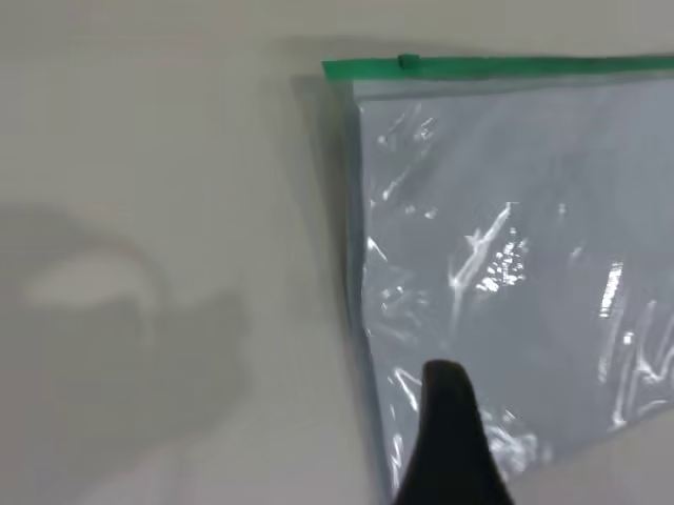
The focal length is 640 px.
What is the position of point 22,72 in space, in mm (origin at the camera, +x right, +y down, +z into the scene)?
(-126, -74, 256)

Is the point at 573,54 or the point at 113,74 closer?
the point at 113,74

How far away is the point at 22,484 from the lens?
0.246 m

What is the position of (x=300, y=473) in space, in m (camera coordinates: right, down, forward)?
(-0.020, 0.099, 0.300)

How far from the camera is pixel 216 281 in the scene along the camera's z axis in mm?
287

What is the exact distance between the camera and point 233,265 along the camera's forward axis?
29.1cm

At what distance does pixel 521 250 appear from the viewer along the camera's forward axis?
36.6 centimetres

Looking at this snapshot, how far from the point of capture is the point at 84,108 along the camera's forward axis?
0.873 feet

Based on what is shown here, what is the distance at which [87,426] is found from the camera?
0.259 meters

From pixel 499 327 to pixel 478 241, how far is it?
5.0 cm

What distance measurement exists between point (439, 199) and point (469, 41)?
92mm

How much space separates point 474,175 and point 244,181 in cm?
12.9

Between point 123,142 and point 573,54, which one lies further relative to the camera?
point 573,54

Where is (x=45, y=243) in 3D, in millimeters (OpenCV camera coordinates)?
(-117, -7, 256)

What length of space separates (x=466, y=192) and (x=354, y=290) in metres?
0.086

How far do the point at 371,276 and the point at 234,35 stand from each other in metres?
0.130

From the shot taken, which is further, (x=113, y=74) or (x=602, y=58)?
(x=602, y=58)

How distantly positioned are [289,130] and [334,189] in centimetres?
3.6

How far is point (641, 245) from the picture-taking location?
1.352ft

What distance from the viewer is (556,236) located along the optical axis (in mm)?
378

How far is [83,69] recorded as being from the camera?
0.876 ft
